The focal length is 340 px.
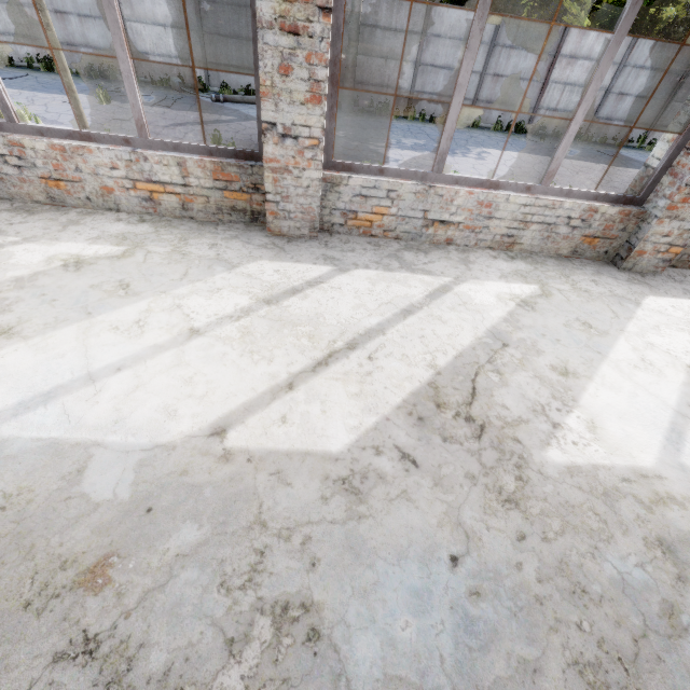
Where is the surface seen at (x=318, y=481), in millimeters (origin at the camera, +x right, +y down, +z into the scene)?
(-157, 813, 2057)

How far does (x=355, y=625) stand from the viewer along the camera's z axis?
1.59 m

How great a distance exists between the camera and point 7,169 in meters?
3.75

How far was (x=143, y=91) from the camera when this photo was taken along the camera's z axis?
44.1 ft

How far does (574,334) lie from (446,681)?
9.95 feet

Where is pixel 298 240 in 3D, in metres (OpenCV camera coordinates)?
(-0.55, -1.23, 4.08)

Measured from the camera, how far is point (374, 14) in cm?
1355

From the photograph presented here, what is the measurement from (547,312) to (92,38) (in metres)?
20.2

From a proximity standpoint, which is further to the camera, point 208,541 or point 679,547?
point 679,547

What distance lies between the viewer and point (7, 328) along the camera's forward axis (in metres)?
2.63

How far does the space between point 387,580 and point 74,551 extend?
5.05ft

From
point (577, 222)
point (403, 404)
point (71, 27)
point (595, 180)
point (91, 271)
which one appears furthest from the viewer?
point (71, 27)

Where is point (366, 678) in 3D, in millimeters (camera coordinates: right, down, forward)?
(90, 1423, 1472)

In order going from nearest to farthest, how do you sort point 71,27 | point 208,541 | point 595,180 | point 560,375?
point 208,541 → point 560,375 → point 595,180 → point 71,27

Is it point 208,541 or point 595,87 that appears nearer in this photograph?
point 208,541

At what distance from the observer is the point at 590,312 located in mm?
3691

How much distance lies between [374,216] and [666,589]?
12.9 ft

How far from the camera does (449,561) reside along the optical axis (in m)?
1.83

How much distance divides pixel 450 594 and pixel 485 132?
18.1m

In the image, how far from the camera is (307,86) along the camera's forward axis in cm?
311

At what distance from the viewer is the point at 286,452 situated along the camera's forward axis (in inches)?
85.2

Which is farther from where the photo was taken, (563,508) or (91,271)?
(91,271)

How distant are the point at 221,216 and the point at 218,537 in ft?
11.7
